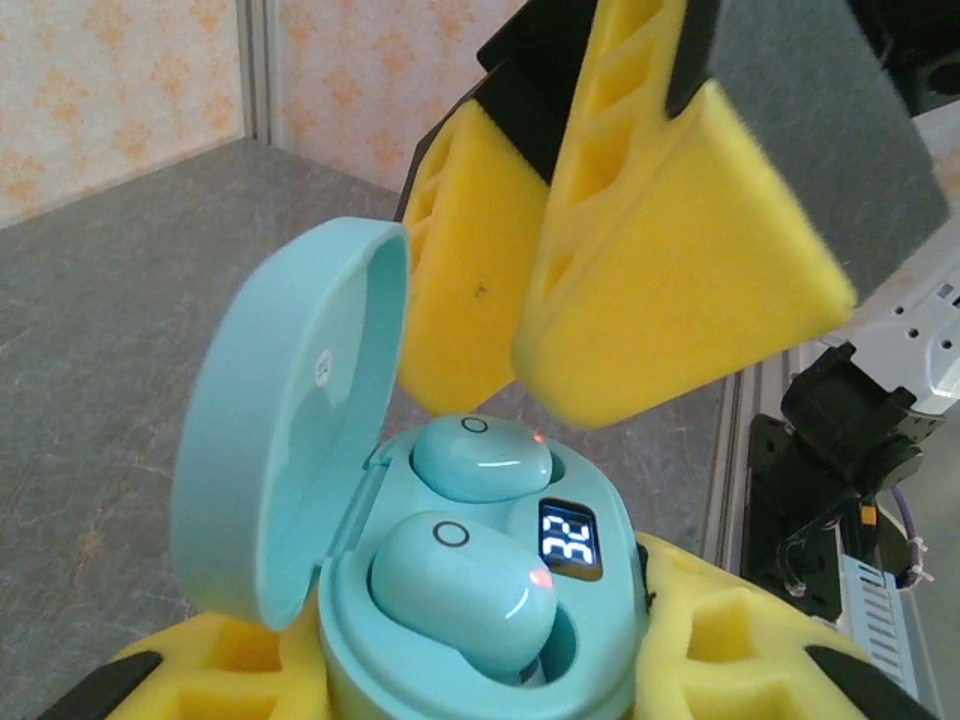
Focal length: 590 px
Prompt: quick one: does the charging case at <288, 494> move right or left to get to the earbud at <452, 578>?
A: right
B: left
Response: A

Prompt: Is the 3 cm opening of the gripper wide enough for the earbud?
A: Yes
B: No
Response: A

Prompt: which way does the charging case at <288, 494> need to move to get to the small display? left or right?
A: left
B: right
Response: B

